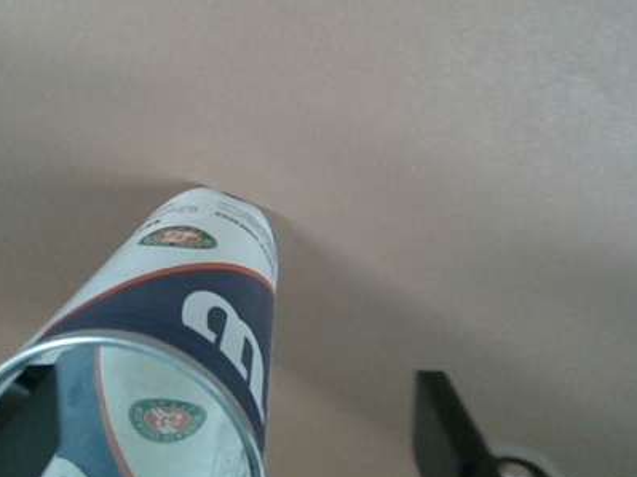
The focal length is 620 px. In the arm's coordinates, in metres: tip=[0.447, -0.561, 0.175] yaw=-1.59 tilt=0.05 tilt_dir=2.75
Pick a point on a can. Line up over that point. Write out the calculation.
Can: pixel (160, 348)
Spot straight below the gripper: (237, 406)
Offset right in the picture ≈ -0.016 m
Offset up in the picture ≈ 0.024 m
Picture right, in the arm's axes = (cos(yaw), sin(yaw)) = (cos(-1.59), sin(-1.59)) = (-0.019, -1.000)
Picture up, in the arm's axes = (-sin(yaw), cos(yaw)) = (1.000, -0.019)
Move = offset right * picture right + offset up * picture up = -0.016 * (-0.019, -1.000) + 0.024 * (1.000, -0.019) = (0.024, 0.016) m
Goal = tip + move = (0.447, -0.561) + (0.024, 0.016) = (0.471, -0.545) m
Distance to move = sqrt(0.024^2 + 0.016^2) = 0.029 m
Lined up to begin with (within 0.02 m)? 0.029 >= 0.02, so no
